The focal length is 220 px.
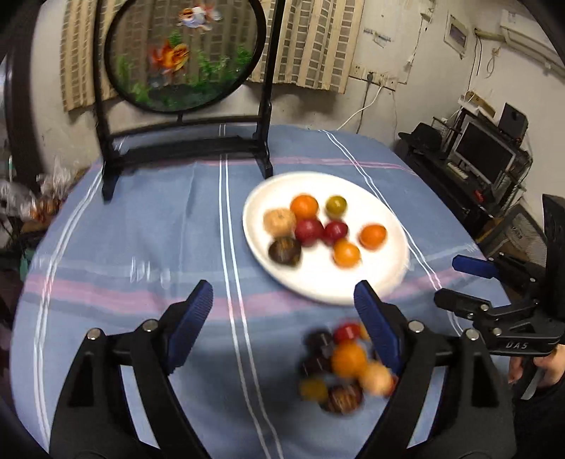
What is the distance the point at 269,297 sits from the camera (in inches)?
9.76

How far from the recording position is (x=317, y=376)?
17.7 centimetres

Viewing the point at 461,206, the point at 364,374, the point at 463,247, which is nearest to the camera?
the point at 364,374

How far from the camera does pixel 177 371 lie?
6.26 inches

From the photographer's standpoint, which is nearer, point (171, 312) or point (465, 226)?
point (171, 312)

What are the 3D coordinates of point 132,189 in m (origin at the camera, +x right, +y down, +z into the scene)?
(-0.290, -0.067, 0.345)

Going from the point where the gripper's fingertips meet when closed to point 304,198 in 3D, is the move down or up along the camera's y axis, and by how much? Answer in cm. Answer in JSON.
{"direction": "up", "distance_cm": 7.3}

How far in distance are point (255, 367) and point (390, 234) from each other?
28.3cm

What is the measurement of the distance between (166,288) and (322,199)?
28.9cm

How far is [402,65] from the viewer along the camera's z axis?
86.0 cm

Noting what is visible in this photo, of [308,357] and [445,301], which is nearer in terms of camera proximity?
[445,301]

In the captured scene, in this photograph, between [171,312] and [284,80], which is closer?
[171,312]

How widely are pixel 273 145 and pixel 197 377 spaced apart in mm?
497

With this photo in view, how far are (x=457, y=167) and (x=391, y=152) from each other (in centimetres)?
68.9

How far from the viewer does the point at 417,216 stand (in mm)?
391

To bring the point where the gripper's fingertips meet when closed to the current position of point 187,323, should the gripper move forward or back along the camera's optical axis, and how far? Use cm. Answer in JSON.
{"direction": "back", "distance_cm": 4.9}

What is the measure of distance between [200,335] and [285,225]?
0.586 ft

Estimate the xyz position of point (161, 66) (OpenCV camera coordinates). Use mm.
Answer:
(-210, -276, 260)

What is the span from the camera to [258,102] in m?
0.942

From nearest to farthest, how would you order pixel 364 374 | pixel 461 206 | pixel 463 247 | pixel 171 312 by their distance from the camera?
pixel 171 312
pixel 364 374
pixel 463 247
pixel 461 206

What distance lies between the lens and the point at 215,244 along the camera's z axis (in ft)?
0.946

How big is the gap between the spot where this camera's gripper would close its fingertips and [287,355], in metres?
0.127

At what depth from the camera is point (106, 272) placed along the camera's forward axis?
0.220m

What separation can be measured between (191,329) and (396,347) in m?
0.087

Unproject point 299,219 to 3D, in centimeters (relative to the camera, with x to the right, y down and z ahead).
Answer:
(2.6, -0.7, 31.7)

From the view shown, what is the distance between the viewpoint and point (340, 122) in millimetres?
1090

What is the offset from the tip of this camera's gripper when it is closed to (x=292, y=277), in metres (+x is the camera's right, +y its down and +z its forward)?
(0.014, 0.031, 0.132)
